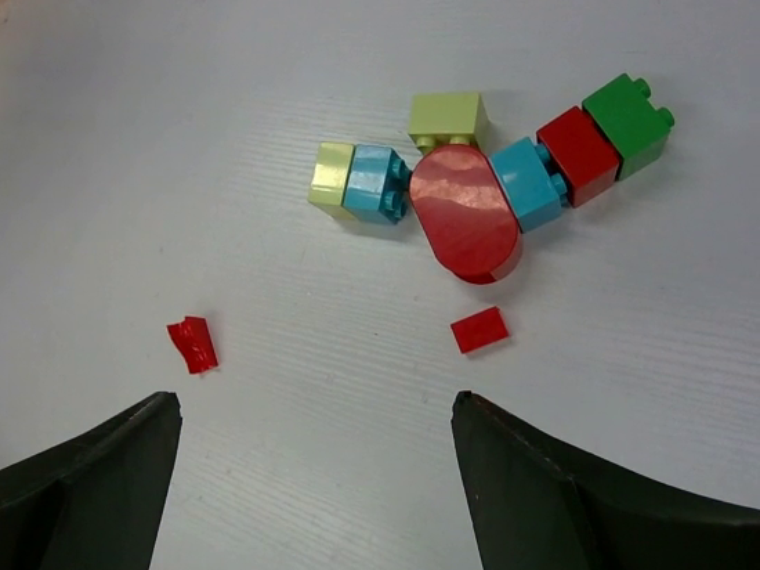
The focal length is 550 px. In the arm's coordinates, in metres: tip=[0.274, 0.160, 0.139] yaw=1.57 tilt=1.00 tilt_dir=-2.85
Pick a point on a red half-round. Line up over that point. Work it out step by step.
Red half-round: at (466, 219)
Where the gripper would land: (432, 389)
Error right in the picture ≈ 0.025 m
Error up in the picture ≈ 0.077 m
Picture right, in the arm's axes = (cos(yaw), sin(yaw)) = (cos(1.57), sin(1.57)) = (0.001, 1.000)
Picture up, in the arm's axes = (-sin(yaw), cos(yaw)) = (-1.000, 0.001)
Move = error right × picture right + error up × picture up = 0.025 × (0.001, 1.000) + 0.077 × (-1.000, 0.001) = (-0.077, 0.025) m
Target = tip + move = (0.274, 0.160) + (-0.077, 0.025) = (0.197, 0.185) m
Distance to move = √((-0.077)² + 0.025²) = 0.081 m
Lined up to begin with (within 0.02 m)? 0.081 ≥ 0.02, so no
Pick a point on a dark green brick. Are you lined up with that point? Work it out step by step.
Dark green brick: at (632, 123)
Where the gripper would land: (432, 389)
Error right in the picture ≈ 0.092 m
Error up in the picture ≈ 0.109 m
Picture right, in the arm's axes = (cos(yaw), sin(yaw)) = (cos(1.57), sin(1.57)) = (0.001, 1.000)
Picture up, in the arm's axes = (-sin(yaw), cos(yaw)) = (-1.000, 0.001)
Move = error right × picture right + error up × picture up = 0.092 × (0.001, 1.000) + 0.109 × (-1.000, 0.001) = (-0.109, 0.092) m
Target = tip + move = (0.274, 0.160) + (-0.109, 0.092) = (0.165, 0.252) m
Distance to move = √((-0.109)² + 0.092²) = 0.143 m
Lined up (within 0.02 m)? 0.143 ≥ 0.02, so no
